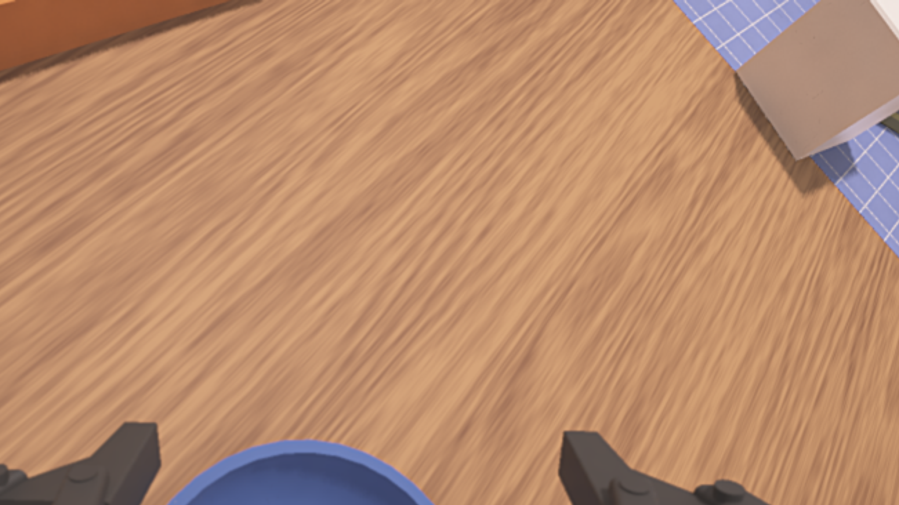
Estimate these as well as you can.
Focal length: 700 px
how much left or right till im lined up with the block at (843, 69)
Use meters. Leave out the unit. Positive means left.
-0.200
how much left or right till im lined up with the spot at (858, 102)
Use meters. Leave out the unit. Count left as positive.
-0.206
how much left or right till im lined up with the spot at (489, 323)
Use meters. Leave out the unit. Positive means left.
-0.041
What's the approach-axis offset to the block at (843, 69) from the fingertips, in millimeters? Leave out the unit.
199
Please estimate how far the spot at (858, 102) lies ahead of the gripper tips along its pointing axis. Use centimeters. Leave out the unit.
19.3
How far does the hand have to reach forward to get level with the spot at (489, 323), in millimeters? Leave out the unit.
92
